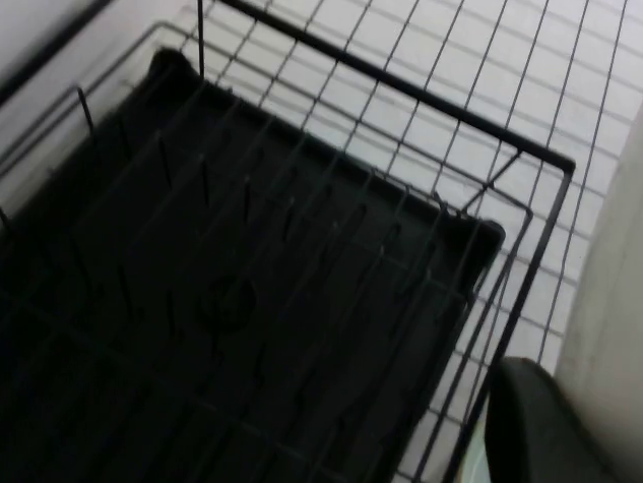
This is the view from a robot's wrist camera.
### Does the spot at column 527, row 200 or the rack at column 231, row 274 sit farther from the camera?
That's the spot at column 527, row 200.

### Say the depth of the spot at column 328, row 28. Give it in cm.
About 52.7 centimeters from the camera.

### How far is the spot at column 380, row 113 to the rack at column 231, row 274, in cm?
roughly 19.3 centimeters

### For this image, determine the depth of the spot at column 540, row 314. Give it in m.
I'd estimate 0.471 meters.

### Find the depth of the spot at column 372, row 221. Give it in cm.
Maybe 44.6 centimeters.

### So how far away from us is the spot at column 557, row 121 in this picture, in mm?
Somewhere near 528 millimeters.

